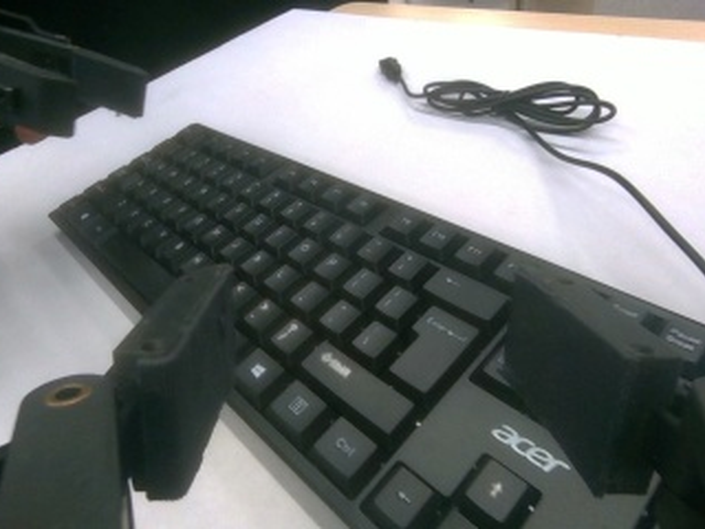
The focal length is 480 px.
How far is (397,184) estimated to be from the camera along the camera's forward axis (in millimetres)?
294

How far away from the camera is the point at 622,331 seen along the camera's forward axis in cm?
7.4

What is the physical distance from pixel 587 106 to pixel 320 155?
6.92 inches

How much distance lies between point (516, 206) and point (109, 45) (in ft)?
1.629

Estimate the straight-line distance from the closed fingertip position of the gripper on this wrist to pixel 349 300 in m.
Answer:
0.094

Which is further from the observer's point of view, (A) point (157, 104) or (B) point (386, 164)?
(A) point (157, 104)

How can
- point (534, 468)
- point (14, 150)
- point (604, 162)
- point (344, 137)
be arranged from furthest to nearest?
point (14, 150) → point (344, 137) → point (604, 162) → point (534, 468)

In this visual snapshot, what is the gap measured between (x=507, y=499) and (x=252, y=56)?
501 mm

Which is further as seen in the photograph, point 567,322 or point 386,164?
point 386,164

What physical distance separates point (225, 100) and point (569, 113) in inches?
11.49

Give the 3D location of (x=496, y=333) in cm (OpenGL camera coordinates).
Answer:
(5.4, -2.6, -18.2)

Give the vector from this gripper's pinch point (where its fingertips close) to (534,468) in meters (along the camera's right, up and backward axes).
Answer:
(0.051, -0.054, -0.033)

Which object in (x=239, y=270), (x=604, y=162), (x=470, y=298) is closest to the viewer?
(x=470, y=298)

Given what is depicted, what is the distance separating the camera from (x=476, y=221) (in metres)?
0.257

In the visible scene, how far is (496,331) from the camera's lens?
0.183m

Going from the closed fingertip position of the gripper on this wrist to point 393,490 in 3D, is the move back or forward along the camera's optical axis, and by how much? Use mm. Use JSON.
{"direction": "forward", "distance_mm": 33}

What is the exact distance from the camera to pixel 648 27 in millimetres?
431

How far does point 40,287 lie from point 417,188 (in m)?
0.236

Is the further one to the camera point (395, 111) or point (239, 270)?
point (395, 111)

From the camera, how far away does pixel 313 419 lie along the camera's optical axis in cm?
16.6

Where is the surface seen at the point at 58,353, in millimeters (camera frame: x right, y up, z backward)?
(-151, -46, -238)

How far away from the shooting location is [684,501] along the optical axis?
0.065 meters

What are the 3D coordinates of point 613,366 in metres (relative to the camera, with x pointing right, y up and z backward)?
(0.038, -0.015, -0.071)

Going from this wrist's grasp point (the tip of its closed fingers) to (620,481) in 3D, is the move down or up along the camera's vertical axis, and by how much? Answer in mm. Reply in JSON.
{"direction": "down", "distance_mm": 26}

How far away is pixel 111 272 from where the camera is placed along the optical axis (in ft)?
0.839

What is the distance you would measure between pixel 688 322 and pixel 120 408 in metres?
0.179

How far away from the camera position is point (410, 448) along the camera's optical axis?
15.6 cm
